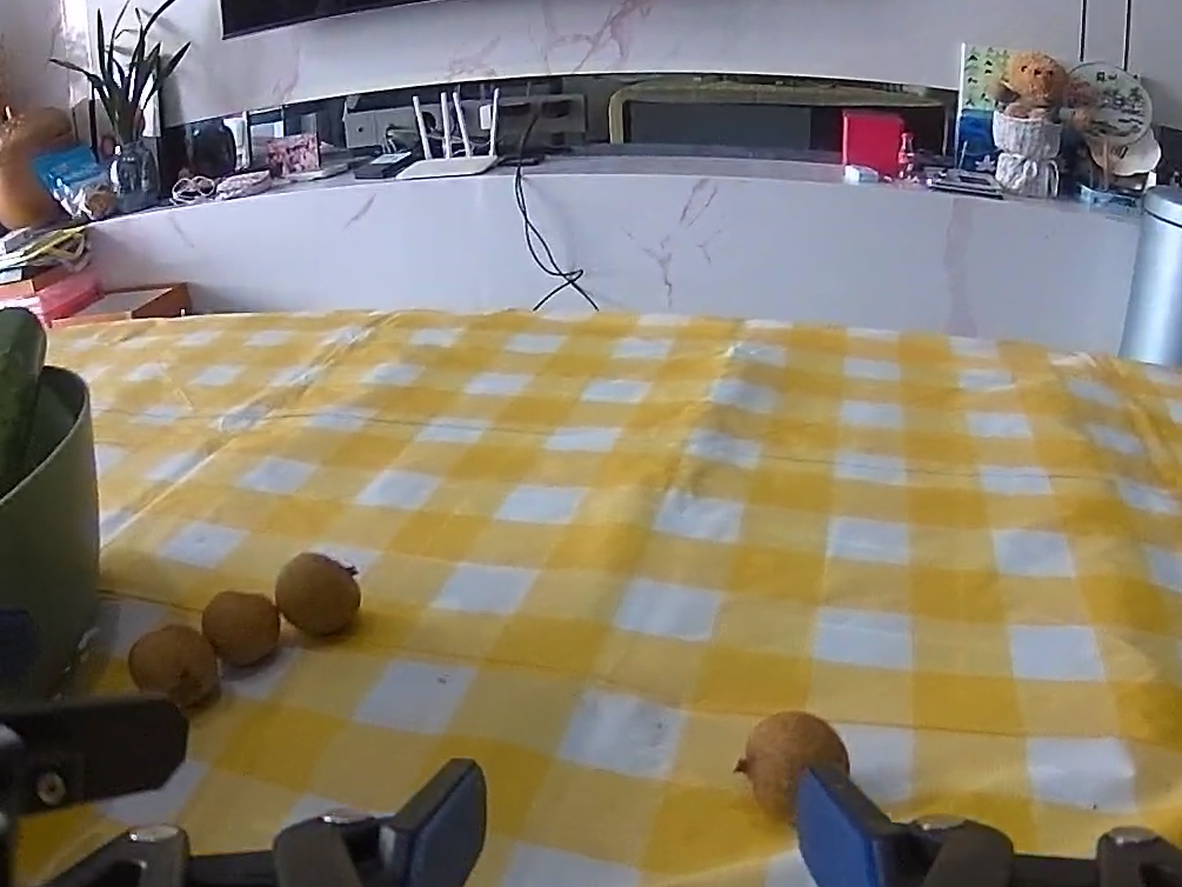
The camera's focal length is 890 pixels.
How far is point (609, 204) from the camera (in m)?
1.614
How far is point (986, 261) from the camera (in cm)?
151.9
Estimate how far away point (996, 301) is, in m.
1.553
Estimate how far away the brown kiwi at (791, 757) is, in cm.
22.2
